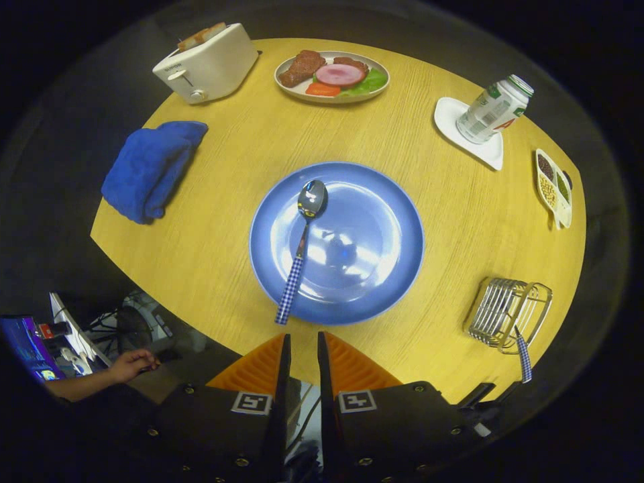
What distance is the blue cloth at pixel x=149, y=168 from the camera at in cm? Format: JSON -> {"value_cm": 23.0}
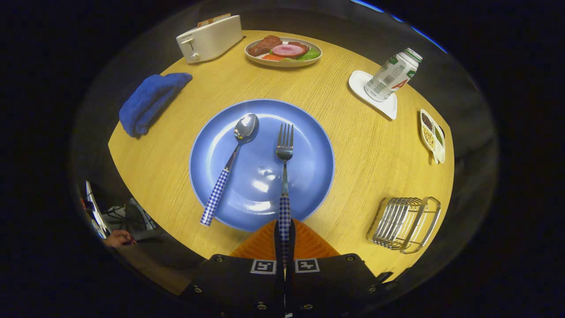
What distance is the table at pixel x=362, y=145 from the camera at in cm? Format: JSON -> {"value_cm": 23.7}
